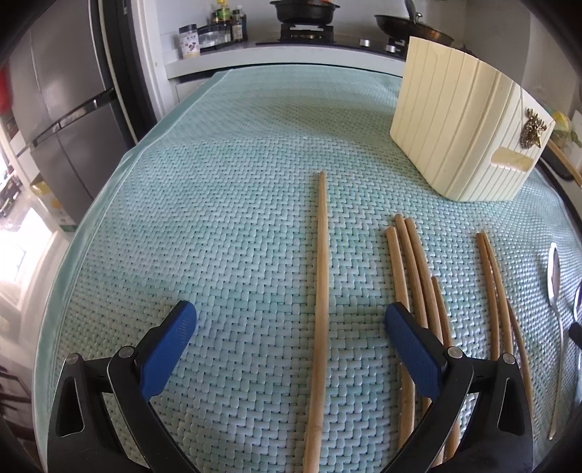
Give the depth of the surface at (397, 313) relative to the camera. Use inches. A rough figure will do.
4in.
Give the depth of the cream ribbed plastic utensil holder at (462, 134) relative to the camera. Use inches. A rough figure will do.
5in.
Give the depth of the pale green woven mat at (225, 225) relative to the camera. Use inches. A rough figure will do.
6in.
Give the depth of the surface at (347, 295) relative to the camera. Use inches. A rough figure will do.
5in.
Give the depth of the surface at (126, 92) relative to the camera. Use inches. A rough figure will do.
16in.
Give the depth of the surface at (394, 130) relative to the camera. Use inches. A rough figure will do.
8in.
